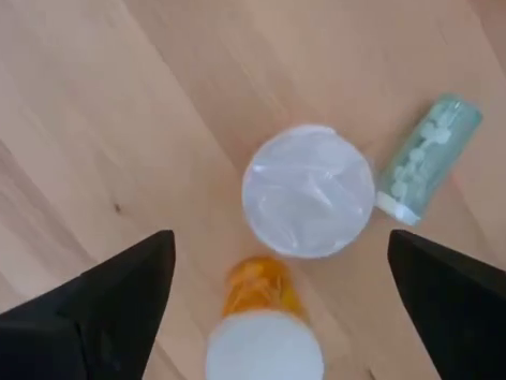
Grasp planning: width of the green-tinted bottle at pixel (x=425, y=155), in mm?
25 mm.
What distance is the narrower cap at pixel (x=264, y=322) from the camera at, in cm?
12.9 cm.
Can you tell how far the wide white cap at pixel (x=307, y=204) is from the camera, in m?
0.119 m.
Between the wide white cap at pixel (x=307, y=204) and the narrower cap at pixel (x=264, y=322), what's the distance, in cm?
4.8 cm.
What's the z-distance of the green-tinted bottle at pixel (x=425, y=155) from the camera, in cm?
16.8 cm.
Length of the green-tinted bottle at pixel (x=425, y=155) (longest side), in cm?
6.7 cm.
